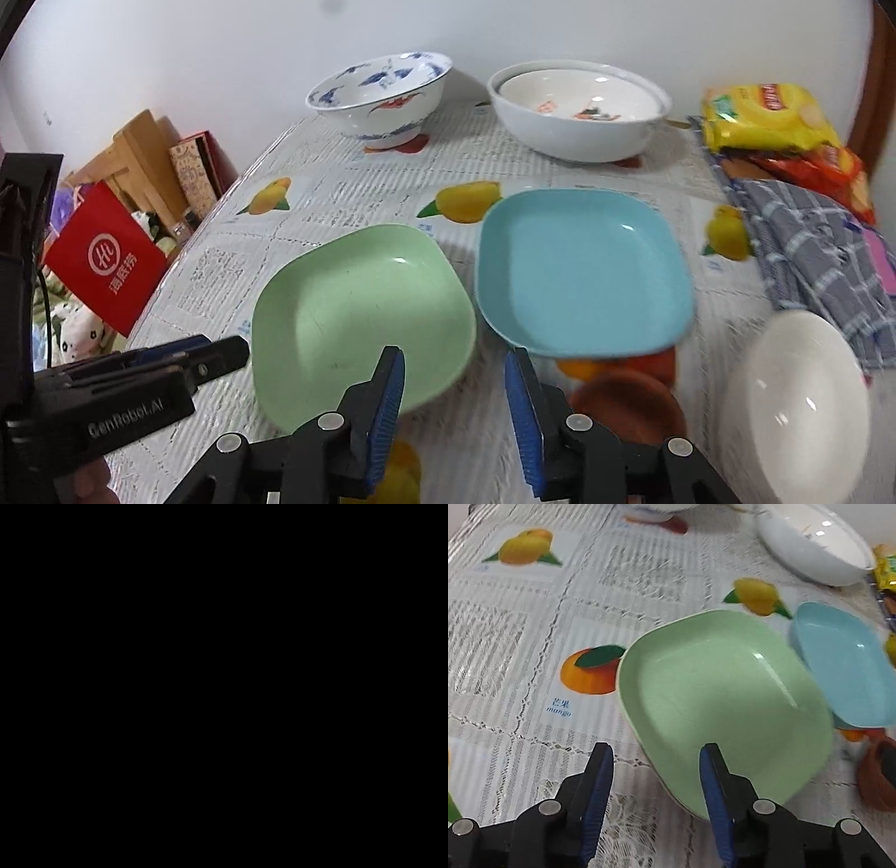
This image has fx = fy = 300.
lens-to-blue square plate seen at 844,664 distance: 279 mm
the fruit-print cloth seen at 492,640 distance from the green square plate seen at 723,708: 184 mm
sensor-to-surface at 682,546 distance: 309 mm
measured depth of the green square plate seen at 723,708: 212 mm
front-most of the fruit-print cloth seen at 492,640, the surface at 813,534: the fruit-print cloth seen at 492,640
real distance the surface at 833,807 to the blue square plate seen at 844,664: 151 mm
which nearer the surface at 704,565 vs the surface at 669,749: the surface at 669,749
